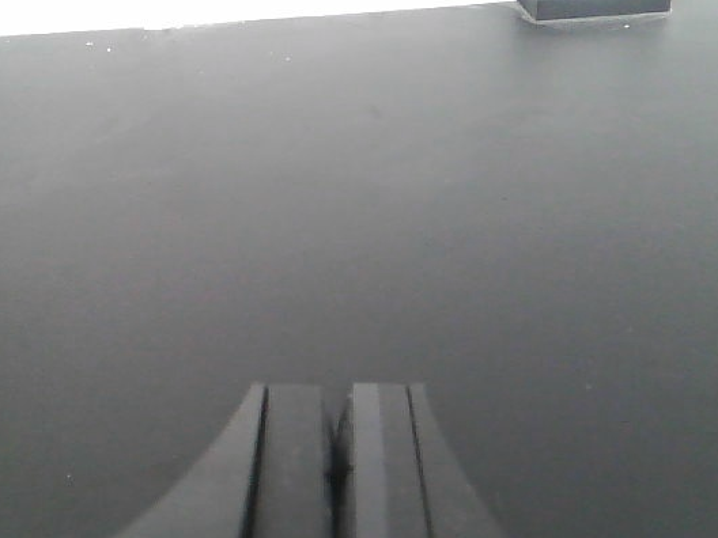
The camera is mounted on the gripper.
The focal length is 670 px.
Q1. Give the range difference of the spot at pixel [222, 256] relative to the spot at pixel [477, 309].
A1. About 5.6 centimetres.

Q2. Please compute the straight-line distance between the spot at pixel [216, 200] and the spot at pixel [405, 166].
A2. Straight line: 13.7 centimetres.

Q3. I'd like to know the distance between the spot at pixel [324, 74] and the spot at pixel [222, 256].
A3. Somewhere around 32.3 centimetres.

